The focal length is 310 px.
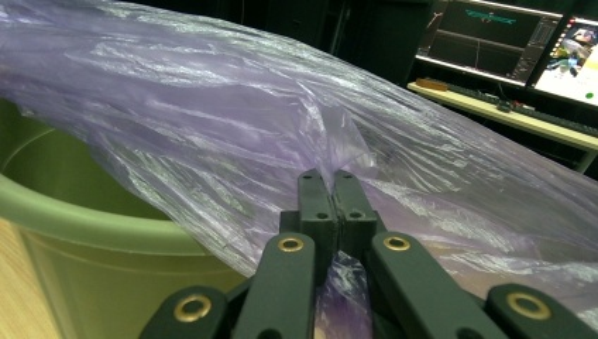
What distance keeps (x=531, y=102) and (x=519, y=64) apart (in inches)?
8.09

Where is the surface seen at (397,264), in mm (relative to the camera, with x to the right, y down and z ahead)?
(21, 20, 64)

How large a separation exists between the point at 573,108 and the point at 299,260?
2.02 m

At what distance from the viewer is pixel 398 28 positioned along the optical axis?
1672 mm

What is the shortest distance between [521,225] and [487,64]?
181.4 centimetres

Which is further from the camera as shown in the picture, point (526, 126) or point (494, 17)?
point (494, 17)

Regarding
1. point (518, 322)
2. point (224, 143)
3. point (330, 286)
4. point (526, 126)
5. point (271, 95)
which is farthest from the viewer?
point (526, 126)

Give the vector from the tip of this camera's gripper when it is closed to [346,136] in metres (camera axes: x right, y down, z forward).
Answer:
(0.012, -0.023, 0.023)

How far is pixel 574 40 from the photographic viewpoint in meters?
1.44

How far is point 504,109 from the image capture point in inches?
55.06

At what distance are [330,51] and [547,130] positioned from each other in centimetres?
127.0

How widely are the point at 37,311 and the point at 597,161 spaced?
6.967ft

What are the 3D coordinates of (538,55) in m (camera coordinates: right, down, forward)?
(1.185, -0.565, 1.496)

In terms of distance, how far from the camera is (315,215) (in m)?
0.08

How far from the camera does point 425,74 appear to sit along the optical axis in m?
1.70

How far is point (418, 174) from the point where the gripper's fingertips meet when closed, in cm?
5.7

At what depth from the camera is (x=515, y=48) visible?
1524mm

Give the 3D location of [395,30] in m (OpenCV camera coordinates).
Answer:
(0.543, -0.776, 1.689)

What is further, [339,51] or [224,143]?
[339,51]

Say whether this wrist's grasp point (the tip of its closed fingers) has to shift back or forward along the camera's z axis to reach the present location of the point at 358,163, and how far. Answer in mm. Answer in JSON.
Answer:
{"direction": "forward", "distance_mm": 19}

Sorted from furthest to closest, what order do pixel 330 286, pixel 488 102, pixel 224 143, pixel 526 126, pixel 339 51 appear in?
pixel 339 51, pixel 488 102, pixel 526 126, pixel 224 143, pixel 330 286

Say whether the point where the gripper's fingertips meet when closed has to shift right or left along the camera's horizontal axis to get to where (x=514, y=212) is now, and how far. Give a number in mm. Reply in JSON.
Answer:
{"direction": "right", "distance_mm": 84}

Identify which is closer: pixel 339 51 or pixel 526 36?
pixel 526 36

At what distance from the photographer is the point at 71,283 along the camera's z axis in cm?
13.4

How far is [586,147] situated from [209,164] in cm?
163.3

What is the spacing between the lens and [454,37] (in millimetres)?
1613

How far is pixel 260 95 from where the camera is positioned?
0.15 meters
